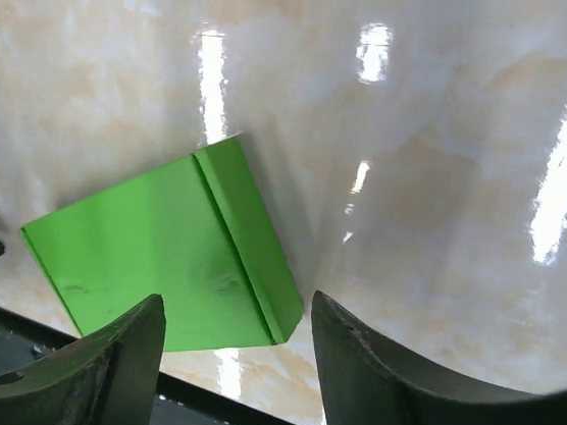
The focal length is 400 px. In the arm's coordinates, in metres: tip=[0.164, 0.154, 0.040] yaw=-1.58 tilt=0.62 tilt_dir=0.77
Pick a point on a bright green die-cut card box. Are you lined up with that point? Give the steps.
Bright green die-cut card box: pixel (182, 231)
Spot straight below the gripper: (246, 293)
Gap right in the image: about -0.027 m
Gap up in the image: about 0.021 m
Image right, in the arm's axes = (cos(yaw), sin(yaw)) = (cos(-1.58), sin(-1.58)) = (-0.009, -1.000)
Image up, in the arm's axes = (-sin(yaw), cos(yaw)) = (1.000, -0.009)
Move = gap right * image right + gap up * image up = -0.027 * (-0.009, -1.000) + 0.021 * (1.000, -0.009) = (0.021, 0.027) m
New position = tip + move = (0.164, 0.154) + (0.021, 0.027) = (0.185, 0.181) m
Length of the move = sqrt(0.021^2 + 0.027^2) = 0.034 m
Lined up (within 0.02 m)? 0.034 >= 0.02, so no
